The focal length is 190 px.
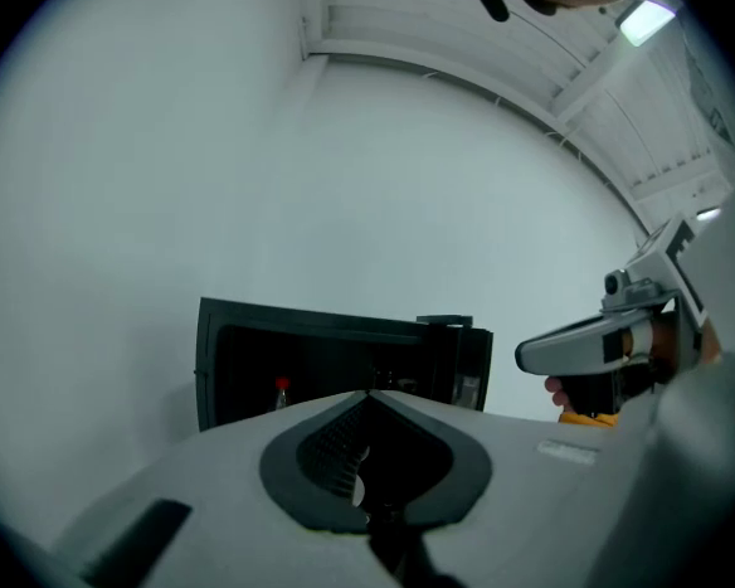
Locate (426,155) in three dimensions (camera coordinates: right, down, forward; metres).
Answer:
(0.289, -0.678, 0.800)

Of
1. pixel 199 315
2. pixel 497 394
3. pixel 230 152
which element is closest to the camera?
pixel 199 315

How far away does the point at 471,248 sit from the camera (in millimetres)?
771

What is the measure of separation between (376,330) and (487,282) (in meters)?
0.740

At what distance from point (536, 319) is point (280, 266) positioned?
3.987 ft

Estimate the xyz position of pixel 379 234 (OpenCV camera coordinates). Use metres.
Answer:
(0.047, -0.229, 0.718)

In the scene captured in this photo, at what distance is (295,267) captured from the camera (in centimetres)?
65.6

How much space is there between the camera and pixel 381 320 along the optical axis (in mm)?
252

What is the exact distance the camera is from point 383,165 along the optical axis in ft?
2.483

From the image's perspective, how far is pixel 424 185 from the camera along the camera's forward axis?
2.542ft

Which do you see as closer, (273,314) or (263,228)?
(273,314)

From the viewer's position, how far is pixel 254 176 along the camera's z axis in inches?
25.83

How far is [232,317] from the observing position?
8.80 inches

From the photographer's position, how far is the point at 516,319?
2.536 feet

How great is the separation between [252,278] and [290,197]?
0.353 m

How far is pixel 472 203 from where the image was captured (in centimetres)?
80.3

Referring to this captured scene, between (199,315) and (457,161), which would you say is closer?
(199,315)

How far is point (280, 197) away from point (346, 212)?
0.276 metres

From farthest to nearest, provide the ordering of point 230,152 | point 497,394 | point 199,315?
point 497,394
point 230,152
point 199,315

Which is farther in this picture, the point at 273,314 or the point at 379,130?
the point at 379,130

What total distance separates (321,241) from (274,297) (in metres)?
0.268

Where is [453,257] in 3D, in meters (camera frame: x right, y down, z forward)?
(0.360, -0.154, 0.754)

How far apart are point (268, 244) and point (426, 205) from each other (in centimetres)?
65.7
